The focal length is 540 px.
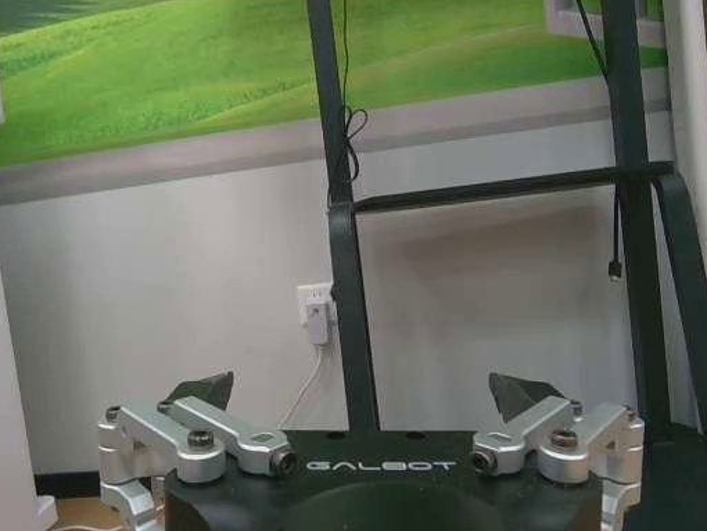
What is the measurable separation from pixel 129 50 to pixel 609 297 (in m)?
1.112

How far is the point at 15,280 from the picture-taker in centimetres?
119.3

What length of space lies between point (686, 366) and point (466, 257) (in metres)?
0.464

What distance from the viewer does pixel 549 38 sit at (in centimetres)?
105.6

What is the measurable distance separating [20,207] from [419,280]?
892 mm

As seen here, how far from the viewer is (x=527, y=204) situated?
1.083 metres

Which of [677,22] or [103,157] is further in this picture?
[103,157]

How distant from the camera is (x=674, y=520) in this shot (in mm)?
779

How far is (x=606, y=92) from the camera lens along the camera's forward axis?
3.476ft

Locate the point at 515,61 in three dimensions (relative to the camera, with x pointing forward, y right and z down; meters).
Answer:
(1.065, 0.316, -0.400)

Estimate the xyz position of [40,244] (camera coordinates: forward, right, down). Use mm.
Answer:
(1181, -697, -46)

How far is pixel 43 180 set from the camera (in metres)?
1.166

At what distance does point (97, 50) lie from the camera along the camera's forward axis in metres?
1.129

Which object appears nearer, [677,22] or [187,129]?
[677,22]

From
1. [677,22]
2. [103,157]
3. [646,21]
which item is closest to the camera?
[677,22]

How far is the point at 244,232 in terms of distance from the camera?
114.2 centimetres

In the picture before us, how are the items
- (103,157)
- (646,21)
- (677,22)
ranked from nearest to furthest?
(677,22)
(646,21)
(103,157)

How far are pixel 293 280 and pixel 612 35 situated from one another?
2.445 ft

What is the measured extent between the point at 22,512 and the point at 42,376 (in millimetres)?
357

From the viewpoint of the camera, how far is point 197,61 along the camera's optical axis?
43.88 inches

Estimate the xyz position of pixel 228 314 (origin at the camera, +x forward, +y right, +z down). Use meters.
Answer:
(1.162, -0.270, 0.104)

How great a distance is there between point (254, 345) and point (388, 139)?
1.701ft
